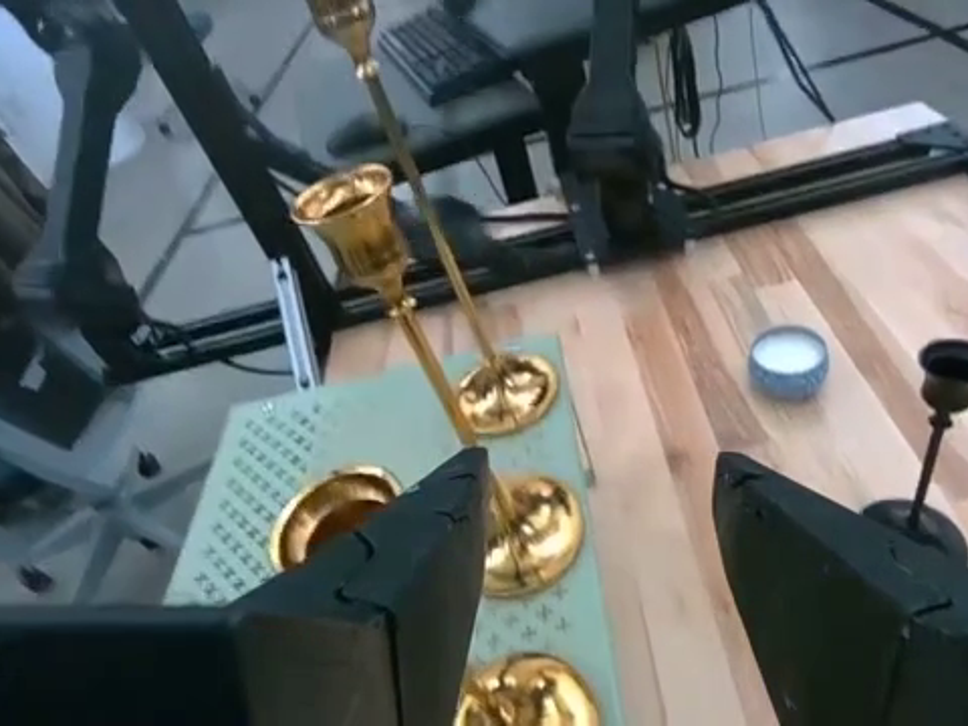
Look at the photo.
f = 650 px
Forward gap along the gripper's axis between gripper tips and the gold candle stick holder near [507, 392]?

25.3 cm

Would the gripper have to move left or right to meet the gold candle stick holder near [507, 392]?

left

